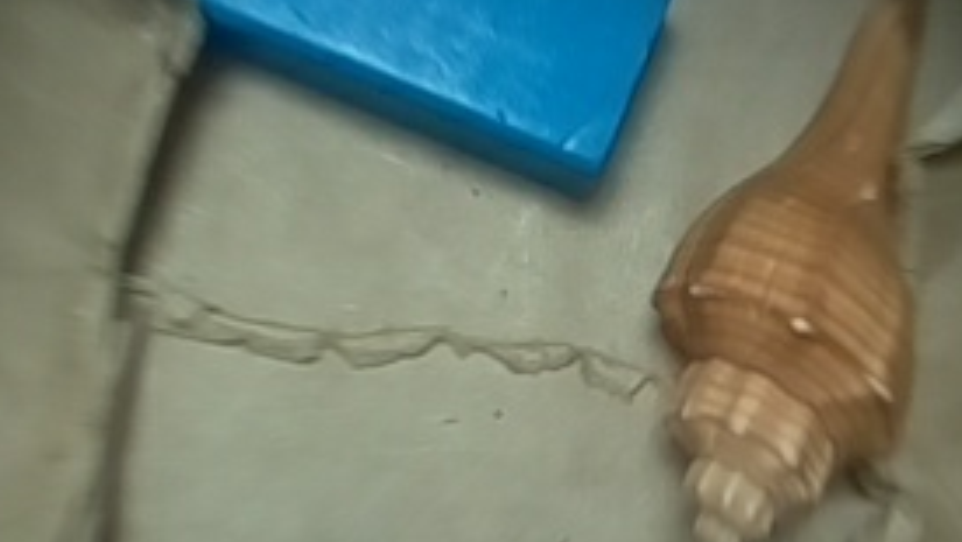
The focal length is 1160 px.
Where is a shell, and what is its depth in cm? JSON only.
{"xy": [781, 298], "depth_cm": 13.8}
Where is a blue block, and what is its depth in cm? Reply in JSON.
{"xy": [477, 26], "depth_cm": 15.2}
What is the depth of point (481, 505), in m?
0.164
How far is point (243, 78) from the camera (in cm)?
16.6
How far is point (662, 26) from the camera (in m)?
0.167
